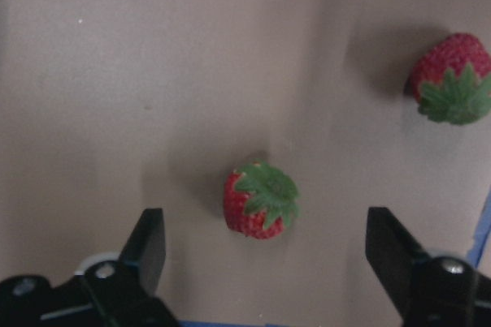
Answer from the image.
### Straight-line distance, gripper fingertips to the strawberry near 260,208?
~1.2 cm.

